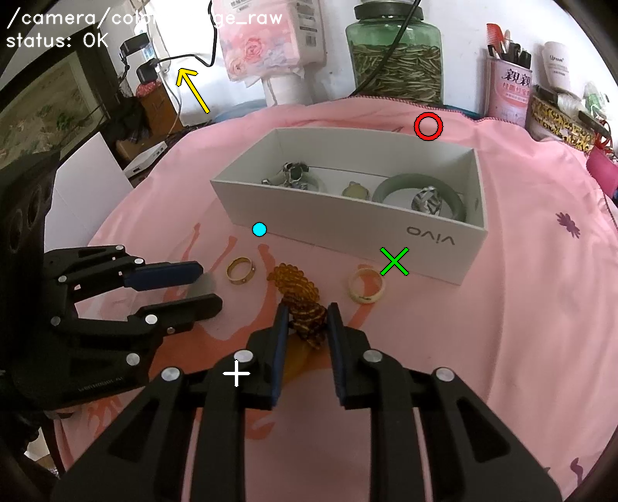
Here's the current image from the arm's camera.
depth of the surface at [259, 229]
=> approximately 7.4 inches
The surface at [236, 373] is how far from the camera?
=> approximately 2.7 inches
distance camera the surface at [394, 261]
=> approximately 5.4 inches
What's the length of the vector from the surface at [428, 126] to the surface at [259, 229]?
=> approximately 8.9 inches
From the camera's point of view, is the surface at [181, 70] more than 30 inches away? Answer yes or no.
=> no
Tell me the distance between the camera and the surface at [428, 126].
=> approximately 8.8 inches
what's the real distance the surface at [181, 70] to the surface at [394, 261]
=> approximately 25.5 inches
